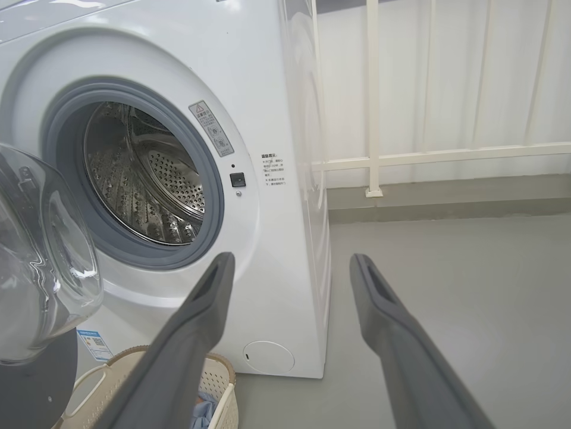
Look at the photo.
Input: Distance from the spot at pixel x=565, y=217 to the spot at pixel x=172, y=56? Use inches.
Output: 51.4 inches
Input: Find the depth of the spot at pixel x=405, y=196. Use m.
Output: Close to 1.206 metres.
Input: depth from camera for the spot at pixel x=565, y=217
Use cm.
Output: 99.2 centimetres, roughly.
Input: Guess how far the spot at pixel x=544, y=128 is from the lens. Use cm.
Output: 103.6 centimetres, roughly.
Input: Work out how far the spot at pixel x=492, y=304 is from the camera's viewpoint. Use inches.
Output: Looks like 28.4 inches.
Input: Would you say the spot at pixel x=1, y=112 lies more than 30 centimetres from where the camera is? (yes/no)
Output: yes
